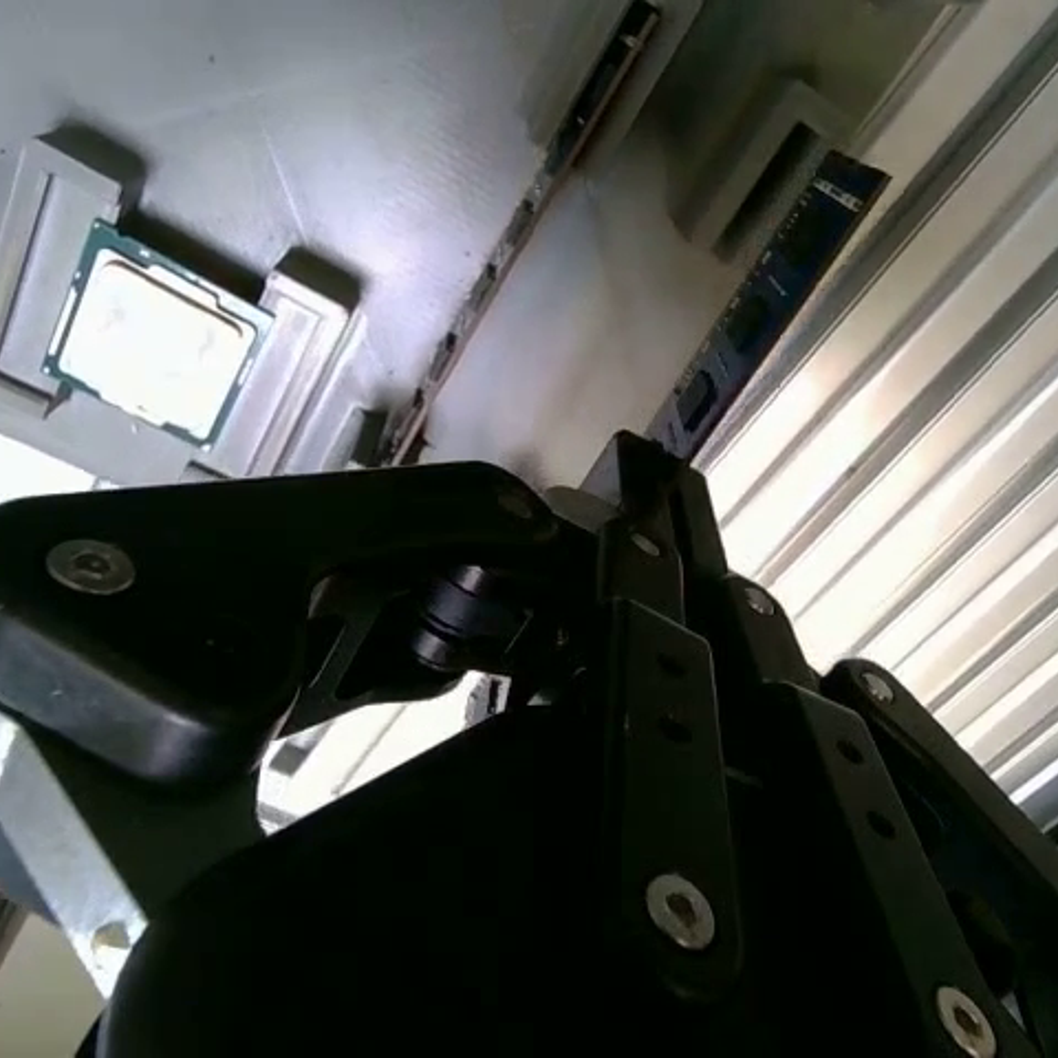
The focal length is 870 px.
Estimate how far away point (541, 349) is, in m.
0.199
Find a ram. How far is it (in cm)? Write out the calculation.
Pixel: (781, 265)
Opposite edges: (669, 446), (860, 163)
Size in pixels = sqrt((860 - 669)^2 + (446 - 163)^2) = 341 px
Real size: about 5.6 cm
Depth = focal length * real size / size in pixels = 870 * 5.6 / 341 = 14.3 cm
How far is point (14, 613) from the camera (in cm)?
6.5
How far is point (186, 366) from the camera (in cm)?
18.3
